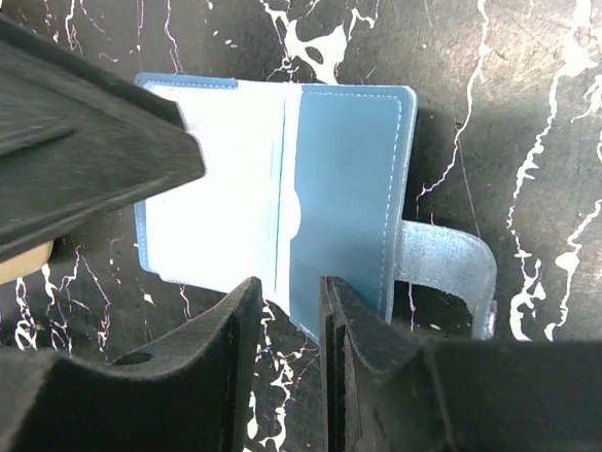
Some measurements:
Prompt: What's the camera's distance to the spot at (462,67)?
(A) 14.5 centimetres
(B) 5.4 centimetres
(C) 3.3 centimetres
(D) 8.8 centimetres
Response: A

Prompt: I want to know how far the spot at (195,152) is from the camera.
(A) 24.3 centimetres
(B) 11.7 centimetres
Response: B

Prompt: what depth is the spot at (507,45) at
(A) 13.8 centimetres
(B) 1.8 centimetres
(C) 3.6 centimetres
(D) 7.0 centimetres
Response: A

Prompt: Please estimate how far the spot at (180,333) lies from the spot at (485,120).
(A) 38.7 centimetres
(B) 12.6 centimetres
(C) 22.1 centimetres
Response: B

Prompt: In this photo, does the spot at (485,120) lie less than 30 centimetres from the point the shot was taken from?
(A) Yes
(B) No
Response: A

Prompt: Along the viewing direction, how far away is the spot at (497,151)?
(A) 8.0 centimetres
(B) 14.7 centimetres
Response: B

